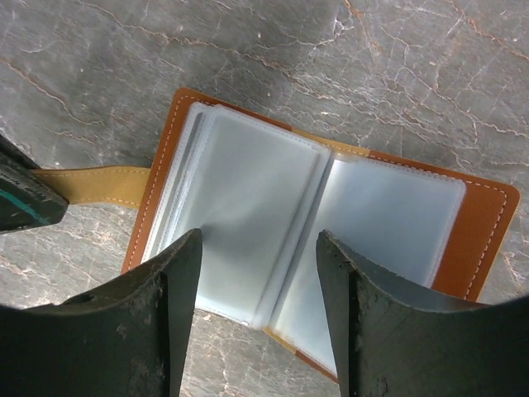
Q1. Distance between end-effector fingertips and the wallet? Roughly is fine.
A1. 31mm.

